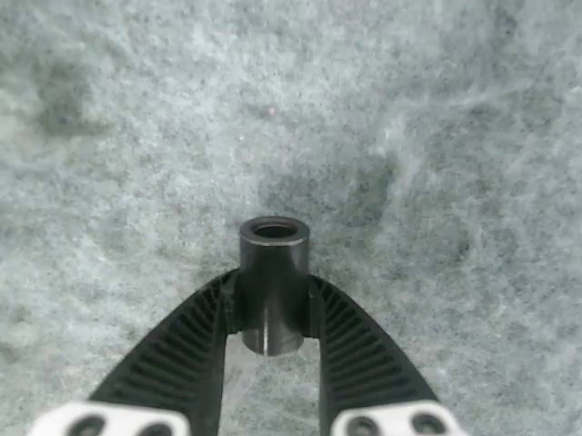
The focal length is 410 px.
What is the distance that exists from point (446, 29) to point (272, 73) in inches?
2.09

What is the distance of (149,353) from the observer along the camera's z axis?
0.296 feet

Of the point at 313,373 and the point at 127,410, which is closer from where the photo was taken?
the point at 127,410

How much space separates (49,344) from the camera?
13.6cm

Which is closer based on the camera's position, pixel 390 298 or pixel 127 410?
pixel 127 410

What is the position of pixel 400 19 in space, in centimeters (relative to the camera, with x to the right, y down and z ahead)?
(3.0, -5.9, 12.1)

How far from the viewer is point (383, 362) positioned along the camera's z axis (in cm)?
9.0

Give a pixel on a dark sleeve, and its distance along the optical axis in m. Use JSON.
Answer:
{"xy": [273, 262], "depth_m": 0.107}

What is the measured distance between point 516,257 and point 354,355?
0.074 meters

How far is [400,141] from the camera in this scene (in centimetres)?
12.7

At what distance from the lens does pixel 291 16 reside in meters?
0.120

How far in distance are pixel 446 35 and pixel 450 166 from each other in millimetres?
39

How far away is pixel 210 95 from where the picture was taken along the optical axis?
0.123 metres

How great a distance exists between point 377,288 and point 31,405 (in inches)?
4.90

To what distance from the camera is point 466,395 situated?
0.143 m

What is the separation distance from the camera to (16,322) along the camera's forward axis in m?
0.134

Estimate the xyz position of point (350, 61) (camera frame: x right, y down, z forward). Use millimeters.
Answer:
(15, -47, 123)
